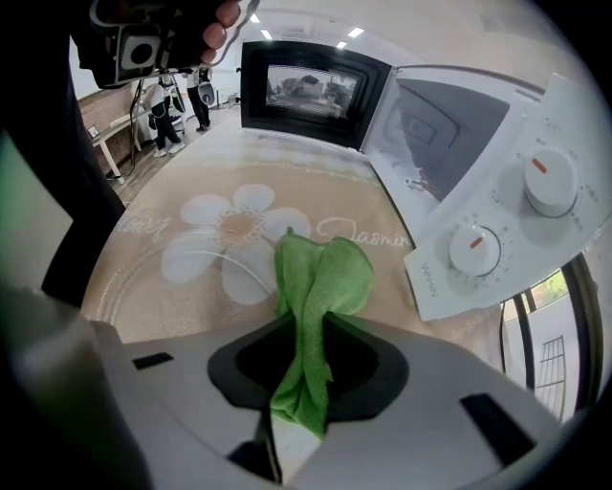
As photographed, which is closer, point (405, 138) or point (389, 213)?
point (389, 213)

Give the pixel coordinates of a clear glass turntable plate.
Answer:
(163, 280)

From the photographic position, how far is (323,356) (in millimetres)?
92

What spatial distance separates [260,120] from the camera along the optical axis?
1.031ft

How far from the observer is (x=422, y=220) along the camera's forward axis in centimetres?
17.2

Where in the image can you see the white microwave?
(478, 183)

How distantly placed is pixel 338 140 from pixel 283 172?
0.717 feet

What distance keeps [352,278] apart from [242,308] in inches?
3.93

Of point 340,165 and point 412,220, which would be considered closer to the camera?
point 412,220

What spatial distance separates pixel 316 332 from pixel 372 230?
0.534 feet

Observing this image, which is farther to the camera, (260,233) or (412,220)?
(412,220)

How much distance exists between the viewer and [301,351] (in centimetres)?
9.5

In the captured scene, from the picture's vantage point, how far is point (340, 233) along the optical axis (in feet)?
0.615

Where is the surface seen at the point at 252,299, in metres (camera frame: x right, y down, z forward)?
(-0.052, 0.051, 0.122)

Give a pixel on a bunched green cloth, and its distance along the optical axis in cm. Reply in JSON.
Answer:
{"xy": [322, 277], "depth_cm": 11.4}

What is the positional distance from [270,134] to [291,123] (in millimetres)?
72

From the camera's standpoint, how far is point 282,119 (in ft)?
1.022

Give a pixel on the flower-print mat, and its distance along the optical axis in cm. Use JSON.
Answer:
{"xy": [234, 225], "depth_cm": 16.3}

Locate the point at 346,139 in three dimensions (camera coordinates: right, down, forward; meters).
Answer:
(0.099, -0.279, 0.334)

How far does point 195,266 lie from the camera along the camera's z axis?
4.92 inches

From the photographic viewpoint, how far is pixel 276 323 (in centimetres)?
8.6
